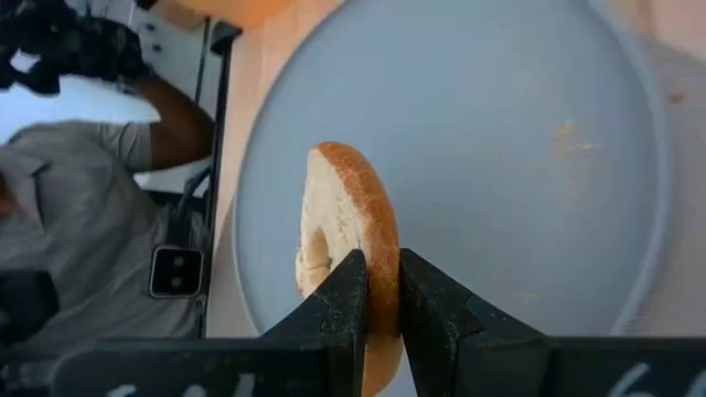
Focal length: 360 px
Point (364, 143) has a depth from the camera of 0.234 m.
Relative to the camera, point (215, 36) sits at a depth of 0.399 m.
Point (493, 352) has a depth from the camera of 0.051 m.
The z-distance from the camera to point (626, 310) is 0.131 m.
